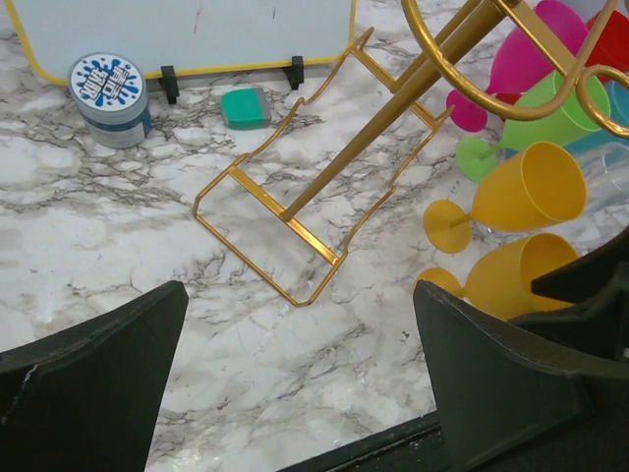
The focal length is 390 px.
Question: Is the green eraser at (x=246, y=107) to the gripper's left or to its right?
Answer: Left.

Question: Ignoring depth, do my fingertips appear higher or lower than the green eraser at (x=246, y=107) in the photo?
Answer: Lower.

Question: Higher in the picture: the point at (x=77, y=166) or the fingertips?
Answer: The point at (x=77, y=166).

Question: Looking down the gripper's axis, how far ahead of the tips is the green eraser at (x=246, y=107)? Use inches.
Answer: Approx. 12.6 in.

